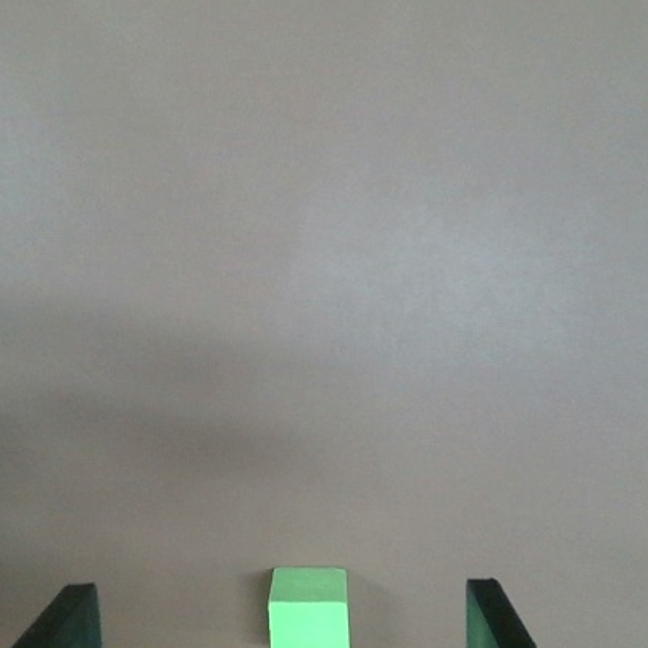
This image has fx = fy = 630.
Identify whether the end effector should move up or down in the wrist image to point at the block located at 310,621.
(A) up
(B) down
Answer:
B
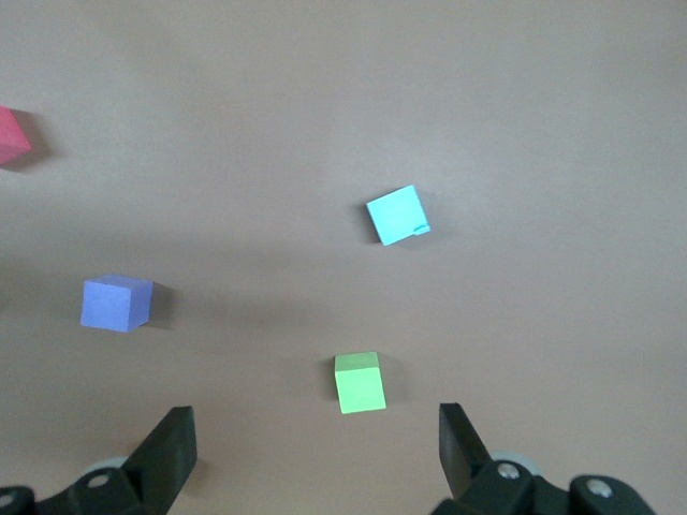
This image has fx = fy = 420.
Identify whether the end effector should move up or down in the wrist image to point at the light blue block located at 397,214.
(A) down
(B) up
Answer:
B
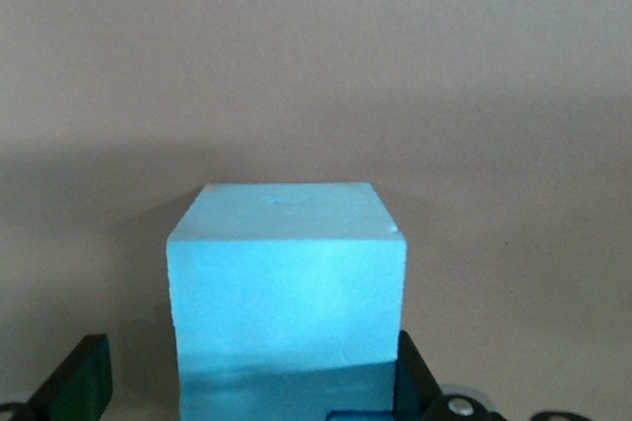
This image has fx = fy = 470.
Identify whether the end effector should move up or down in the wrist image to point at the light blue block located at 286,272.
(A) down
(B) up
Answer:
B
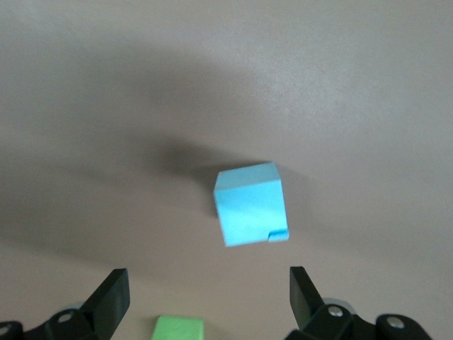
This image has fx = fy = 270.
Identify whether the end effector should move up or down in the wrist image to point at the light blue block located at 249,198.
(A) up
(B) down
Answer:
A
